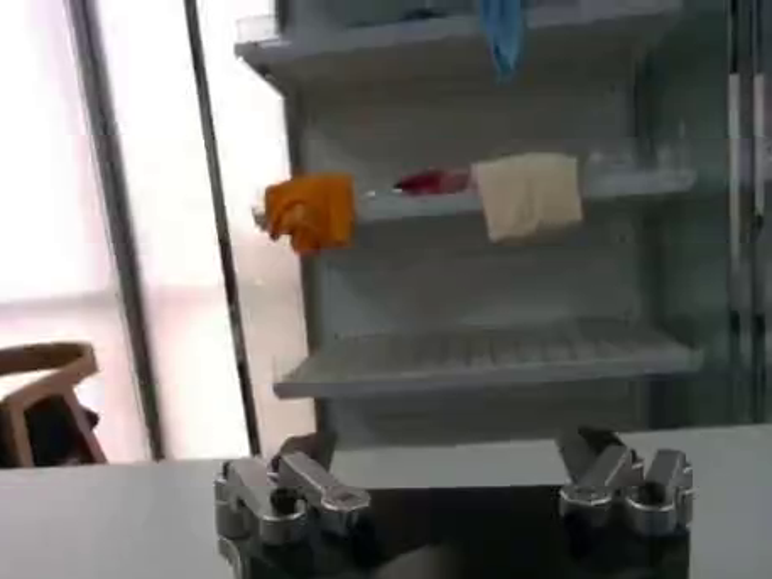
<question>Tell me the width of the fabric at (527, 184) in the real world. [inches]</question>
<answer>approx. 7.6 inches</answer>
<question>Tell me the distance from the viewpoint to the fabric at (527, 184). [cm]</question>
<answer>approx. 110.7 centimetres</answer>
